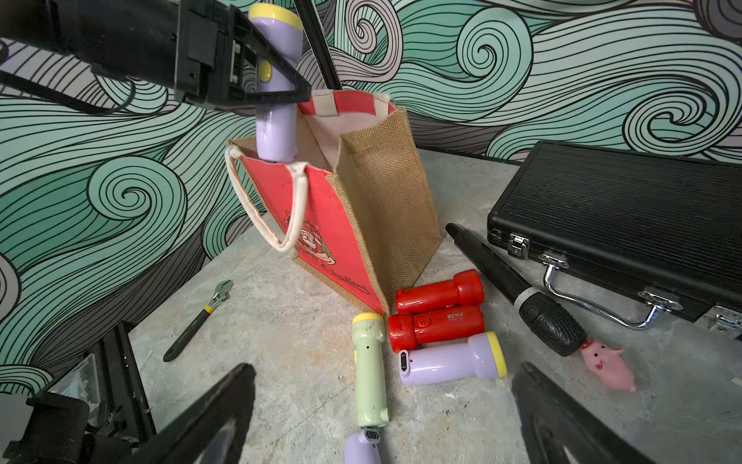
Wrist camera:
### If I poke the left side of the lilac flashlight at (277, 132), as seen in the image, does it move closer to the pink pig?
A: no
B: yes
B

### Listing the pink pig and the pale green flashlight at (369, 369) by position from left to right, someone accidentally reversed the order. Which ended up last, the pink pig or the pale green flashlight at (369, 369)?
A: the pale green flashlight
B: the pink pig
A

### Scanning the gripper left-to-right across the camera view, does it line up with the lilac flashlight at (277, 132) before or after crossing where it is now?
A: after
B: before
B

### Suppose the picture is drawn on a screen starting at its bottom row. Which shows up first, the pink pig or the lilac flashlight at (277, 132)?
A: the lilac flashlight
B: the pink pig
B

